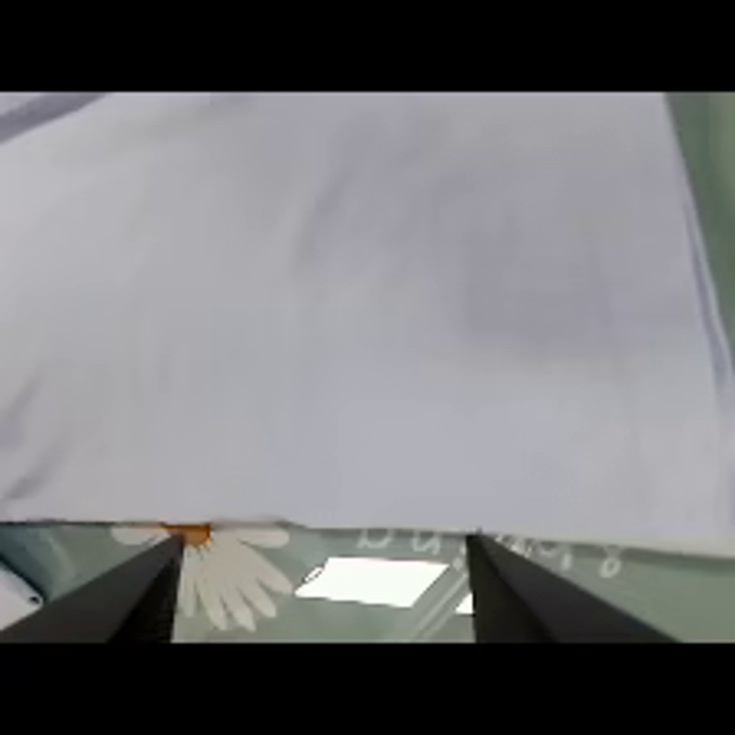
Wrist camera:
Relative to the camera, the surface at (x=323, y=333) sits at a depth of 0.251 m.
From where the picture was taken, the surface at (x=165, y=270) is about 0.285 m away.
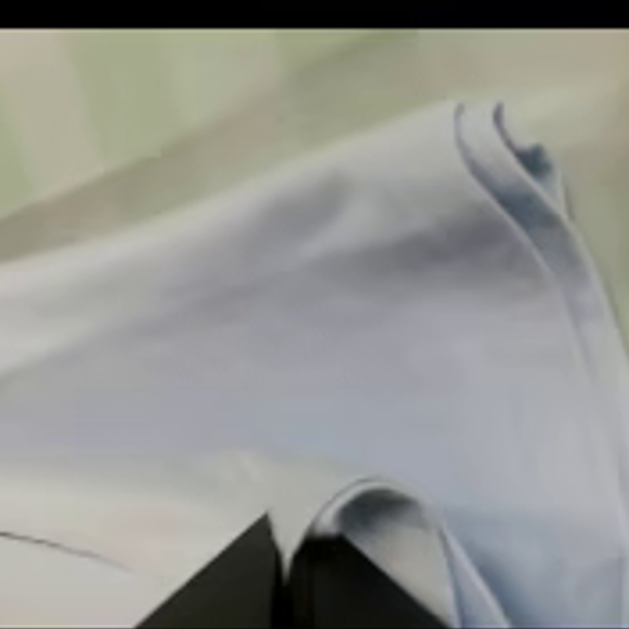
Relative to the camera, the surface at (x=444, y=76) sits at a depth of 0.191 m.
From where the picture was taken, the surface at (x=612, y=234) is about 0.178 m away.
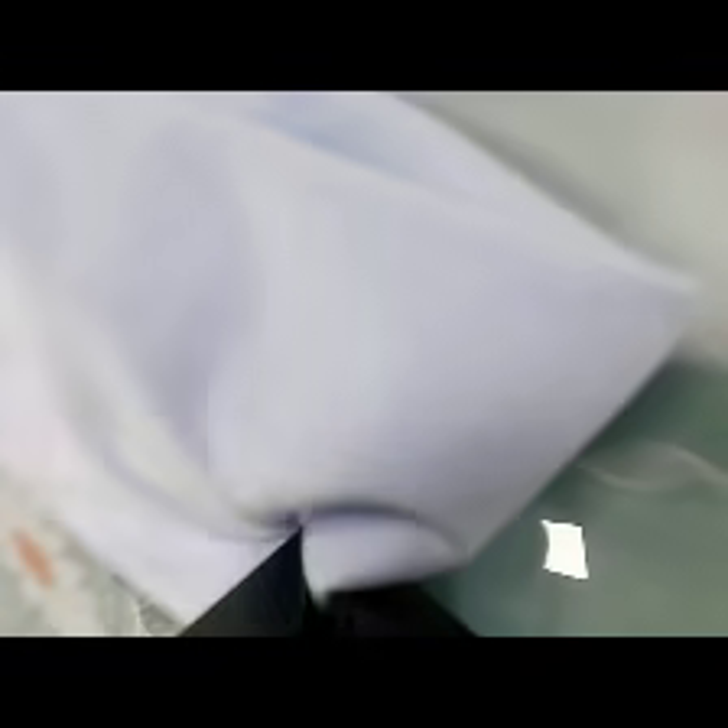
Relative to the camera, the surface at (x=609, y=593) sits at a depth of 0.169 m.
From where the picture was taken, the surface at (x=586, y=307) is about 0.148 m away.
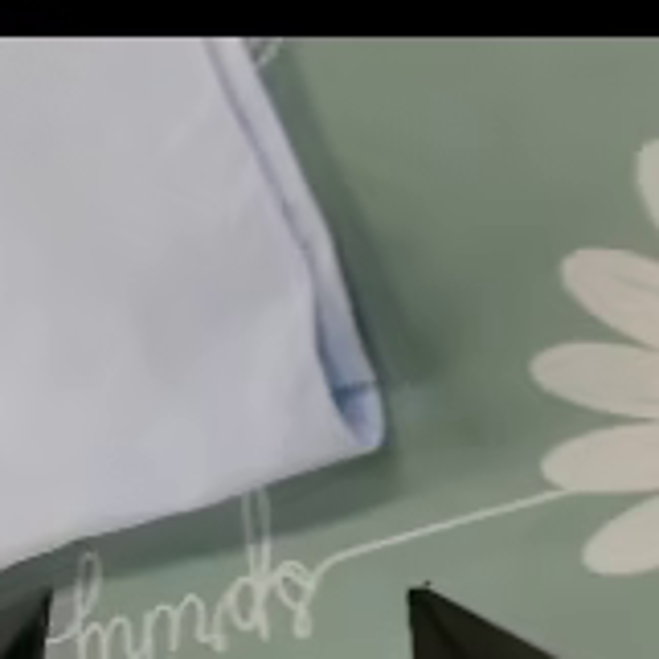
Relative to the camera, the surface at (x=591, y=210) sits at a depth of 0.199 m.
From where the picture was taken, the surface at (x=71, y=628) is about 0.290 m away.
